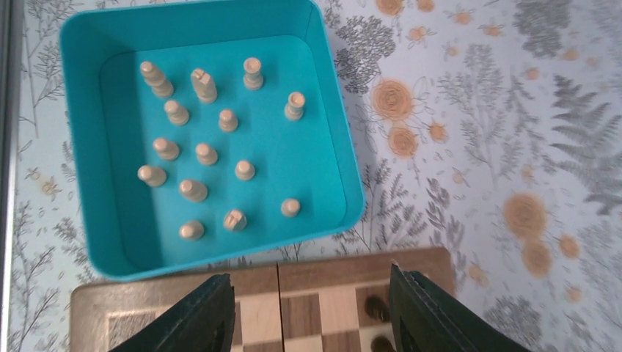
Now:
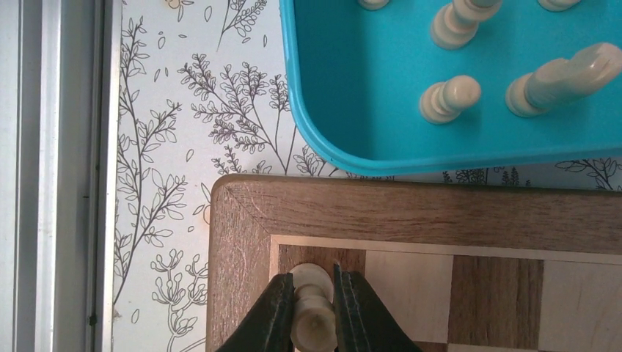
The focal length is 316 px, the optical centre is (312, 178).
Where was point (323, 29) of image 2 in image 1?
[133, 200]
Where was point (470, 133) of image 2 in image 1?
[212, 242]
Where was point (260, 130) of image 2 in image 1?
hidden
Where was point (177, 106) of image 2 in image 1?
[51, 249]
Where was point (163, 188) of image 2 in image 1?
[44, 298]
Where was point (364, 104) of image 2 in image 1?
[157, 235]
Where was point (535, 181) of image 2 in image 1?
[250, 259]
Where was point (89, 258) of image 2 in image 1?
out of view
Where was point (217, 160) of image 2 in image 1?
[79, 275]
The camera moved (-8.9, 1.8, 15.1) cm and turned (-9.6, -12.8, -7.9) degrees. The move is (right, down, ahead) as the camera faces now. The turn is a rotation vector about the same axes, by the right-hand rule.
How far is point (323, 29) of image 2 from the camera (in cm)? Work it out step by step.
Match in image 1: (133, 200)
Lens distortion: small
With the camera's turn undone = (133, 200) rotated by (9.6, 12.8, 7.9) degrees = (218, 129)
Shift in x = 218 - 323 = -105 px
Pixels from centre = 218 - 312 = -94 px
Depth = (focal length * move right - pixels from centre * move ahead) / shift = (316 * (-8.9) - (-94) * 15.1) / (-105) = (-2812.4 - (-1419.4)) / (-105) = -1393 / (-105) = 13.3 cm
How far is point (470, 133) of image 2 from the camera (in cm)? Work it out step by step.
Match in image 1: (212, 242)
Lens distortion: small
With the camera's turn undone = (212, 242) rotated by (9.6, 12.8, 7.9) degrees = (283, 178)
Shift in x = 283 - 470 = -187 px
Pixels from centre = 283 - 312 = -29 px
Depth = (focal length * move right - pixels from centre * move ahead) / shift = (316 * (-8.9) - (-29) * 15.1) / (-187) = (-2812.4 - (-437.9)) / (-187) = -2374.5 / (-187) = 12.7 cm
